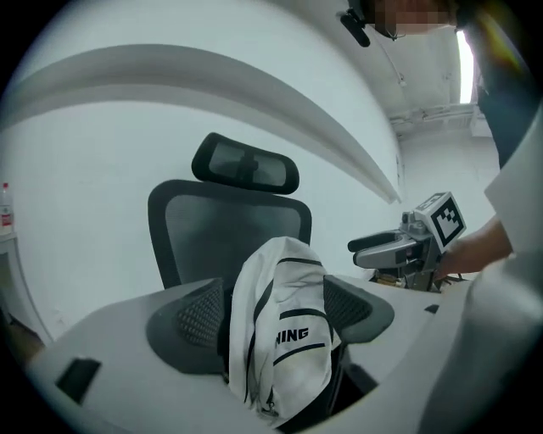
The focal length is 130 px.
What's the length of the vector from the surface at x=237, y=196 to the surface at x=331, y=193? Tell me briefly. 24.3 inches
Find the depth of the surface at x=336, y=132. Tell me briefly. 25.1 inches from the camera.
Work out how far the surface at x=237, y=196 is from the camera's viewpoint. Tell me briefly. Estimated at 15.1 inches.
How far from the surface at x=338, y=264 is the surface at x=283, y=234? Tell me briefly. 25.0 inches
